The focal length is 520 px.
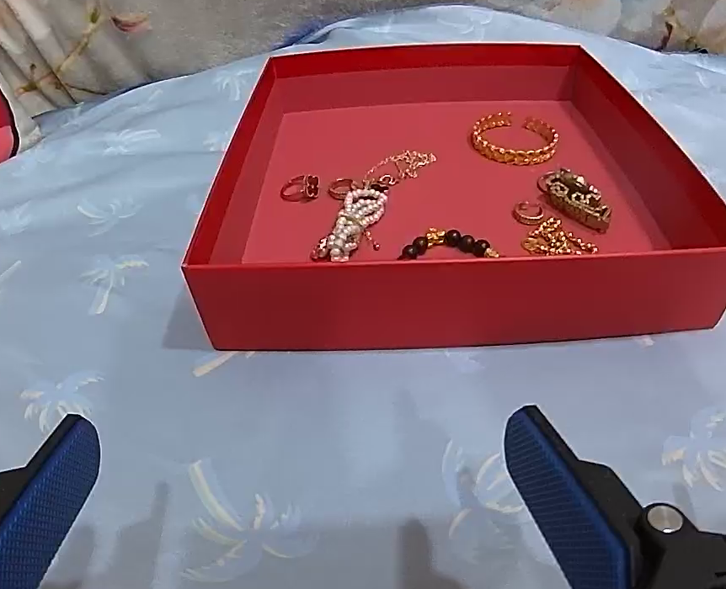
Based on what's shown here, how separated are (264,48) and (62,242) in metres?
0.293

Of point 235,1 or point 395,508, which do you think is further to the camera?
point 235,1

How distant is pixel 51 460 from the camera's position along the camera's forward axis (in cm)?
7.8

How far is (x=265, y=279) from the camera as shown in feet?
0.621

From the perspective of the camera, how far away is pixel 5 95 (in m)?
0.399

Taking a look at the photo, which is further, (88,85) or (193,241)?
(88,85)

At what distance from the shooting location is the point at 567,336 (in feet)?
0.688

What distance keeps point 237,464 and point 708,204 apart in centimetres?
24.0

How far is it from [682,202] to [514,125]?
14.9 cm

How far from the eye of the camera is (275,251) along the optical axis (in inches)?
10.49

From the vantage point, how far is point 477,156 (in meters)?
0.323

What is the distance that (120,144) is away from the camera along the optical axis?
0.372 meters

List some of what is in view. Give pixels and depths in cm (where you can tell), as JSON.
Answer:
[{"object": "gold cuff bracelet", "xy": [515, 137]}, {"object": "dark bead bracelet", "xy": [445, 245]}, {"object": "ornate clip", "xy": [576, 198], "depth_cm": 26.9}, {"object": "shallow red tray", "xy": [467, 295], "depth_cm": 19.2}]

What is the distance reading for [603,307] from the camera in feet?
0.648

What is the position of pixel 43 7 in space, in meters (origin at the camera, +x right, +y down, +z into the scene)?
(-0.330, -0.304, 0.407)

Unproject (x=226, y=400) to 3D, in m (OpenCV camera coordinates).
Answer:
(-0.053, 0.042, 0.197)

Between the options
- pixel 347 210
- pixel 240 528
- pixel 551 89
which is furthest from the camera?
pixel 551 89

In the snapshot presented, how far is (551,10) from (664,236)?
0.289m
